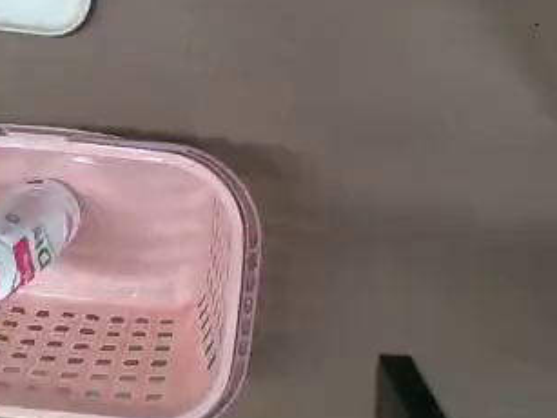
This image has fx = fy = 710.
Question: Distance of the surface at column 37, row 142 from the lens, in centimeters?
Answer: 44.1 cm

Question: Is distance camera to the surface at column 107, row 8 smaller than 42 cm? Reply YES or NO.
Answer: NO

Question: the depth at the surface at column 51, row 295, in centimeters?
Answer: 63.1 cm

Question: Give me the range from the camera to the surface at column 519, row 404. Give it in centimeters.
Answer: 69.7 cm

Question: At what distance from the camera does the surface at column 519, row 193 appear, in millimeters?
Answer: 651 mm

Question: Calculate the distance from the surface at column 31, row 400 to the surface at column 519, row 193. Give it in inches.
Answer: 17.4 in

